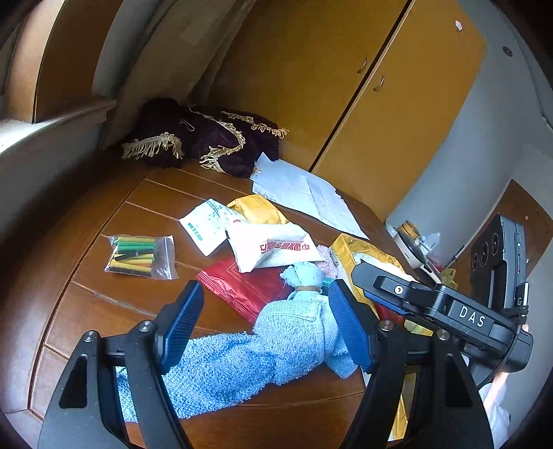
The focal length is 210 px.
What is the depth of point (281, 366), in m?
0.125
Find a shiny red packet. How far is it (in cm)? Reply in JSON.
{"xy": [246, 292], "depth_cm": 18.8}
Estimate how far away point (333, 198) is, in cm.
57.4
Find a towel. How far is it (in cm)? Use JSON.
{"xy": [221, 370], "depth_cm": 11.4}
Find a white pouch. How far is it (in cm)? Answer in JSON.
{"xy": [258, 245], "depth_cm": 19.2}
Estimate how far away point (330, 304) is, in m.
0.113
